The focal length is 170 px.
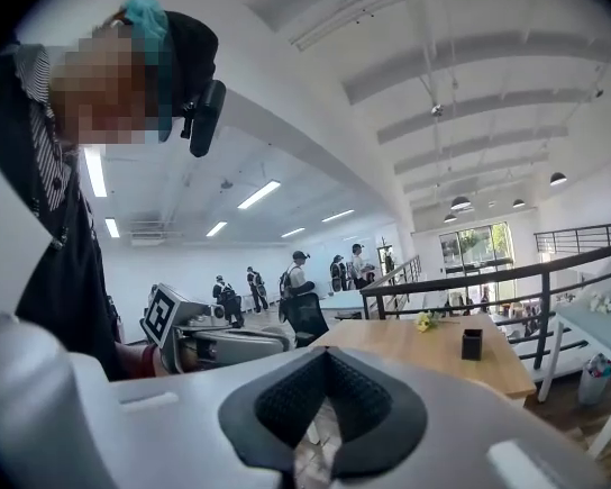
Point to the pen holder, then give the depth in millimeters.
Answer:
[472,344], 431 millimeters

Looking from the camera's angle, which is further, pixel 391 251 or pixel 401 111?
pixel 391 251

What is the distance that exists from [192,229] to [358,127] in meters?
5.292

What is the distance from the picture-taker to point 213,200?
4.234 m

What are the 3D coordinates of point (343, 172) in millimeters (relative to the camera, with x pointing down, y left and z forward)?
(-714, -357, 1587)

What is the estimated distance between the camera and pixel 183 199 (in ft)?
12.056

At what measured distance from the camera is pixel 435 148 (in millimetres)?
3364

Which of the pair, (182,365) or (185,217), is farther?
(185,217)

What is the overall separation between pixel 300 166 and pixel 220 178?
1759 millimetres

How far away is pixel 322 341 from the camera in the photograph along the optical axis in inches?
43.08

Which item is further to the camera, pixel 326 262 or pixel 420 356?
pixel 326 262

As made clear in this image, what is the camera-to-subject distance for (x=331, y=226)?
6.280m

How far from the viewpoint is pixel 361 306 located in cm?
175.9

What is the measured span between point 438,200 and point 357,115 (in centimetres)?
573.9

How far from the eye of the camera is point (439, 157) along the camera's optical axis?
11.564ft

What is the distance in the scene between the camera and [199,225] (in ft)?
16.813

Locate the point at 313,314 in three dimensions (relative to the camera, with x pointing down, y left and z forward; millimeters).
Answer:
(824, -89, 1895)

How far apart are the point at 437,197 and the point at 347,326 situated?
705.3 centimetres
